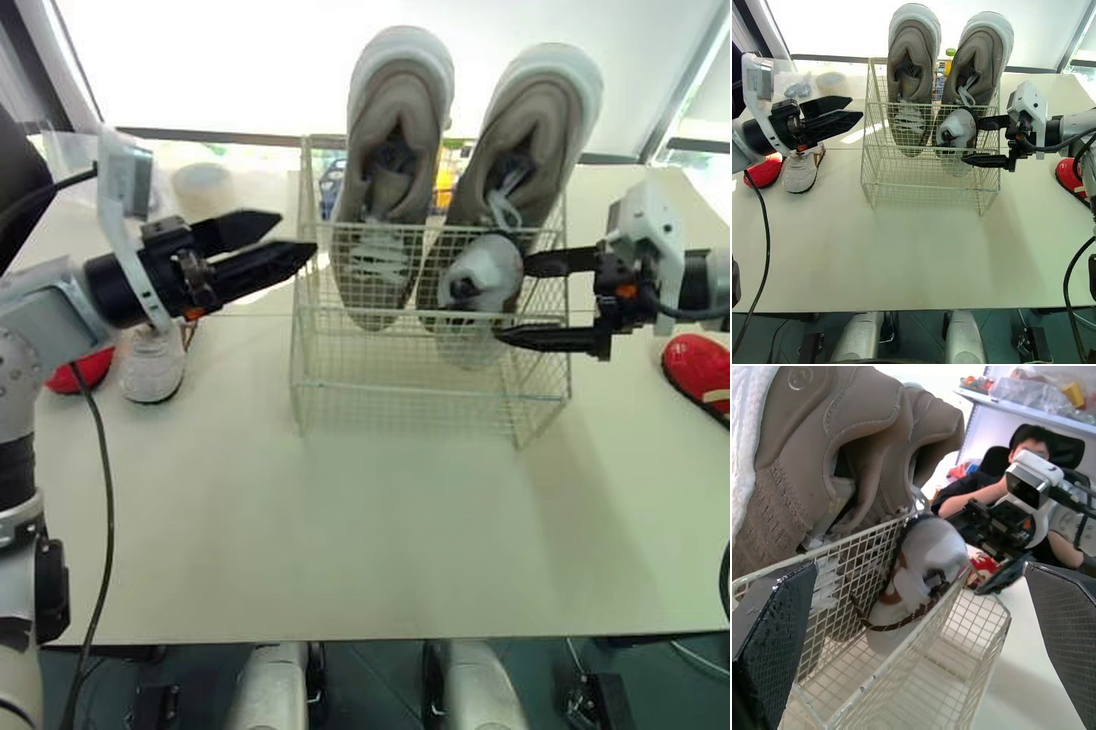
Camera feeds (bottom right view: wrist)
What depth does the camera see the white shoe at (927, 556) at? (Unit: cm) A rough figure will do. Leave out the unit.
27
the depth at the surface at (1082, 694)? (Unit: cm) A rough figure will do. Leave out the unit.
7
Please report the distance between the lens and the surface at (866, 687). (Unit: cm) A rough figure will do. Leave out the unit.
18
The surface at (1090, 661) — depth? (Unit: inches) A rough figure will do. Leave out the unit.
3
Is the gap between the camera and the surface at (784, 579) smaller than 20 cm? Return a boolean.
True
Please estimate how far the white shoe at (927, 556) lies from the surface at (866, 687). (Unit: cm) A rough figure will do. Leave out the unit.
12
